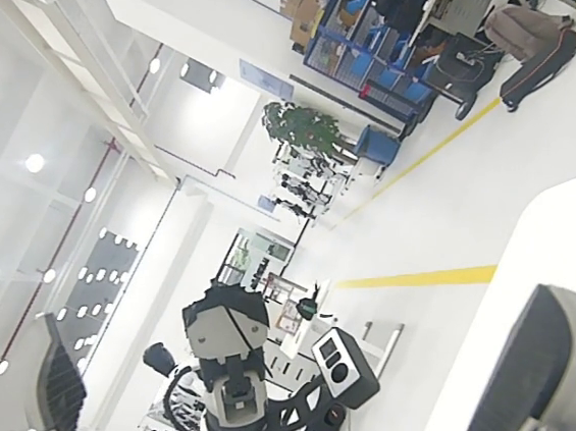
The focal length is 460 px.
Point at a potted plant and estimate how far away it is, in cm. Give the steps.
Position in the image: (310, 129)
Opposite edges: (262, 115), (345, 140)
Span in the image = √((345 - 262)² + (140 - 115)²) = 87 px
Real span ≈ 115.3 cm
Depth = focal length · real span / span in the image = 460 · 115.3 / 87 = 609.6 cm
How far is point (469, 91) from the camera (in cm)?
389.7
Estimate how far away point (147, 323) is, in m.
7.638
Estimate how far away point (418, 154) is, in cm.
471.3
